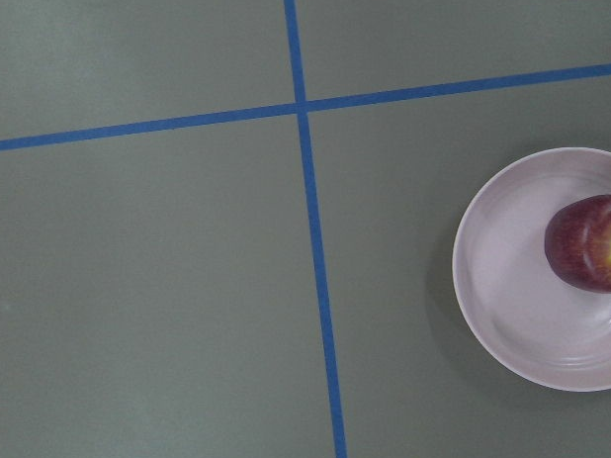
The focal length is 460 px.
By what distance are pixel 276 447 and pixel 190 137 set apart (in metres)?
0.299

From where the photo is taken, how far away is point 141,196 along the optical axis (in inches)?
17.28

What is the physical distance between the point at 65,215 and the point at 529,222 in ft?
1.412

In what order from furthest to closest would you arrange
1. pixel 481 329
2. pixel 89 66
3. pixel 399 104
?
pixel 89 66
pixel 399 104
pixel 481 329

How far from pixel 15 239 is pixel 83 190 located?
84 millimetres

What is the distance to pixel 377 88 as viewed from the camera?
0.422 m

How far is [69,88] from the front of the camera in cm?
44.9

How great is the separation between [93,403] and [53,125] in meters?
0.271

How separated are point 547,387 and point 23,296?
49.4 centimetres

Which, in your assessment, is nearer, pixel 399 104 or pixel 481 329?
pixel 481 329

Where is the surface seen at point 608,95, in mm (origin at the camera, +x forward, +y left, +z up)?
(404, -269, 119)

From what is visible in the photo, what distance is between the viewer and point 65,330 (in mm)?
441

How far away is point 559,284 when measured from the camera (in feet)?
1.305

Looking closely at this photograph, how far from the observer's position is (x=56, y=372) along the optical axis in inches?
17.37

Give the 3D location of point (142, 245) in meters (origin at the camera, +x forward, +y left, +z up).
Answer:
(0.437, 0.154, -0.016)

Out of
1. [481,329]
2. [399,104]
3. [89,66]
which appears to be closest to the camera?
[481,329]

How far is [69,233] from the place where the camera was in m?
0.444

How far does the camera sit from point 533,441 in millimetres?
399

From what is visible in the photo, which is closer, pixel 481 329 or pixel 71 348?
pixel 481 329

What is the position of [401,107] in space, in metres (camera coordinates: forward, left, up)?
(0.420, -0.088, 0.111)

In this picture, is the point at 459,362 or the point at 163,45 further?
the point at 163,45

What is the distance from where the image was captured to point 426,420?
40.9cm

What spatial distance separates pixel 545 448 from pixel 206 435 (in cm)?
30.3
